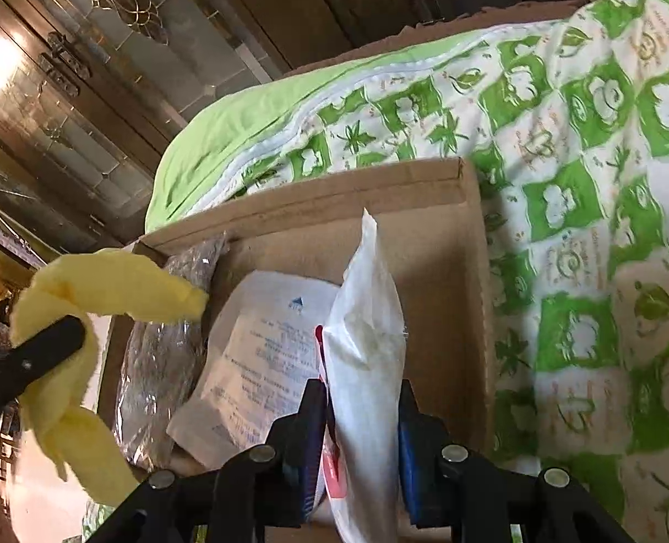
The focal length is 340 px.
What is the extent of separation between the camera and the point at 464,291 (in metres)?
0.170

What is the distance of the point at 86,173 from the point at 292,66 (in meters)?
1.124

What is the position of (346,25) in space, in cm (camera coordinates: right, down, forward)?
(1.6, -64.7, 71.5)

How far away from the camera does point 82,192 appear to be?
1357mm

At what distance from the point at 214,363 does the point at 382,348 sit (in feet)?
0.491

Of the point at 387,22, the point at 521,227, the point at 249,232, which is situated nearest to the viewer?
the point at 521,227

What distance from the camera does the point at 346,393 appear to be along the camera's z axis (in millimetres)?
94

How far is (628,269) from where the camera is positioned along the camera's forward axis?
0.332ft

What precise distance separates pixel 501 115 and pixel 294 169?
181 mm

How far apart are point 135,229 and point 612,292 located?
1946 millimetres

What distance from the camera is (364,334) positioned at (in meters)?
0.102

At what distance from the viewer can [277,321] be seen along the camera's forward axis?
20.0cm

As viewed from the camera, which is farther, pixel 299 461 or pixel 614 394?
pixel 614 394

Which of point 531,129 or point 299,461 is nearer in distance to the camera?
point 299,461

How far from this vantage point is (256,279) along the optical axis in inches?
9.17

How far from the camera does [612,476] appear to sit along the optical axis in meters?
0.072

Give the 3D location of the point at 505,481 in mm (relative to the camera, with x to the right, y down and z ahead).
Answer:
(39, 48, 60)

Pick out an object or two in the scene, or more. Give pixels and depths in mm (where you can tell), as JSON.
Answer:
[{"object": "white printed pouch", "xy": [262, 357], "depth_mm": 191}, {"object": "red label", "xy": [331, 468]}]
